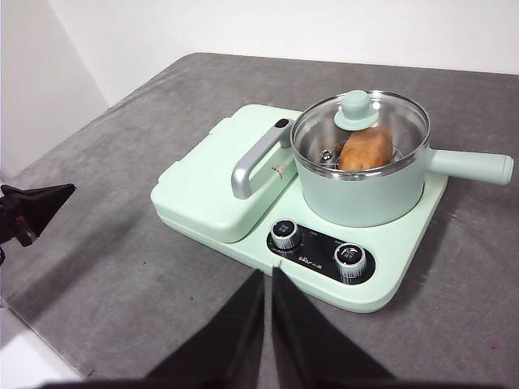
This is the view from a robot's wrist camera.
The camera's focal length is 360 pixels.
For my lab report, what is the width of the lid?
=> Approximately 4.0 in.
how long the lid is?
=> Approximately 6.1 in.
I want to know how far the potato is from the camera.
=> Approximately 16.1 in.
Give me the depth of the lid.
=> Approximately 15.8 in.
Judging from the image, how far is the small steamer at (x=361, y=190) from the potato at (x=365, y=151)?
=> Approximately 1.9 in.
